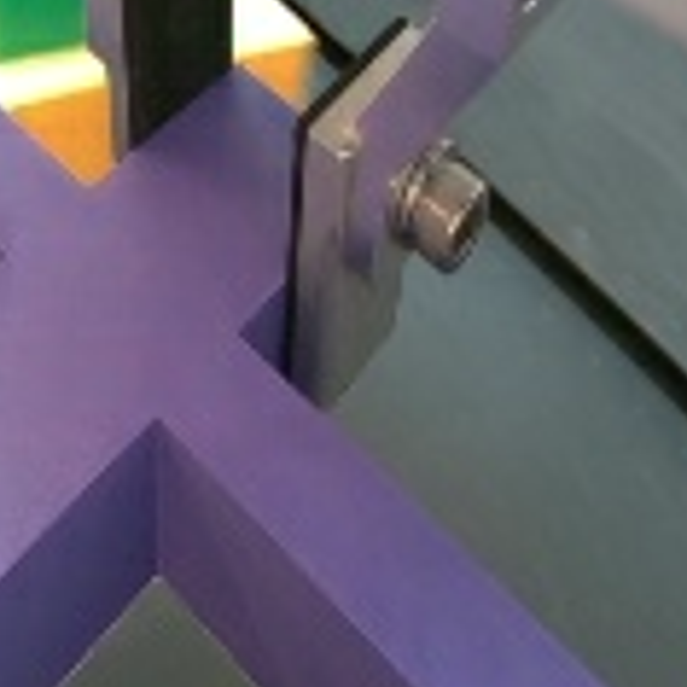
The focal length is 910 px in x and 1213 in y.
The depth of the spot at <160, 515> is 12.9 centimetres.
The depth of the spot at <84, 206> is 13.6 centimetres.
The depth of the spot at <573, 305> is 32.4 centimetres.
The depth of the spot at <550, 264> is 33.7 centimetres.
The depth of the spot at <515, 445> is 27.2 centimetres.
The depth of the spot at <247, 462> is 11.7 centimetres.
